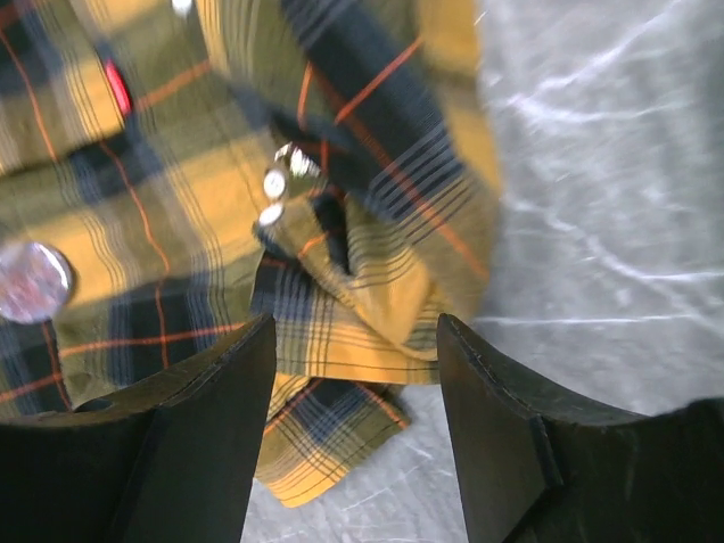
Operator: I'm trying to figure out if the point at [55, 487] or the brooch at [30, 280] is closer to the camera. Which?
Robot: the point at [55, 487]
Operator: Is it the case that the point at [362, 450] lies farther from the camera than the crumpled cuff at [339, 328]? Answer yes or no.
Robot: yes
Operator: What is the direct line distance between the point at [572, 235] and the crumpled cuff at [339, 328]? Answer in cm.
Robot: 12.1 cm
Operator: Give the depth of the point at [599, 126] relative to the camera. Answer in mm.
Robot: 202 mm
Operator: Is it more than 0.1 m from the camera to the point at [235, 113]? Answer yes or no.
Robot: yes
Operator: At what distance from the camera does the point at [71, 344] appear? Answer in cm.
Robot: 21.4 cm
